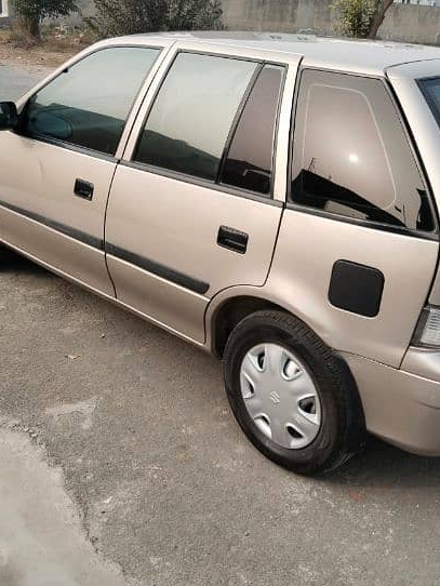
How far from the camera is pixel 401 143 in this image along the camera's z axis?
7.72 ft

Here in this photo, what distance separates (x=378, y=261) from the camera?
234 cm

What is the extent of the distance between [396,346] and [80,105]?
2.24m

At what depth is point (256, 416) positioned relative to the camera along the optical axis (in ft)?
9.65

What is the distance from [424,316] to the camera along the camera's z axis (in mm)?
2287

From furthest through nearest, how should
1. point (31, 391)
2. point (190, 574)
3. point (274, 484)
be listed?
1. point (31, 391)
2. point (274, 484)
3. point (190, 574)

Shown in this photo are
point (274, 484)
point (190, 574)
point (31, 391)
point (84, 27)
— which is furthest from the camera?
point (84, 27)

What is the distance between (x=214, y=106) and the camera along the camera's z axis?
300 cm

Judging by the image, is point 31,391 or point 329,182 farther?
point 31,391

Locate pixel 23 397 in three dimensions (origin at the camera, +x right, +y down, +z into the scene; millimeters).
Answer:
(-925, 488, 3343)

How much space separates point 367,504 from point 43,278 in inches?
108

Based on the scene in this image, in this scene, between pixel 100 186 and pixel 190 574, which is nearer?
pixel 190 574

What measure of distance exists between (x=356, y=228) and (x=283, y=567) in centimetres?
120

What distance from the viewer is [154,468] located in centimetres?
290

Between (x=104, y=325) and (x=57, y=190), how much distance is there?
840 millimetres

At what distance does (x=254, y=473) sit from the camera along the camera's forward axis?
290 cm

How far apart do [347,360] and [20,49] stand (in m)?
21.4

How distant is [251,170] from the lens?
2.79 meters

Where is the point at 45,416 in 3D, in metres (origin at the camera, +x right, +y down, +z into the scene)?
(-0.79, 0.56, 3.21)

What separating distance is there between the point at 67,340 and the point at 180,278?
1089mm

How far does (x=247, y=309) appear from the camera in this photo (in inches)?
116

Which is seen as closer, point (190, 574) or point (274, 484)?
point (190, 574)

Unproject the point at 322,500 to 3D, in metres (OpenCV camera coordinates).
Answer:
(0.41, 0.81, 2.75)
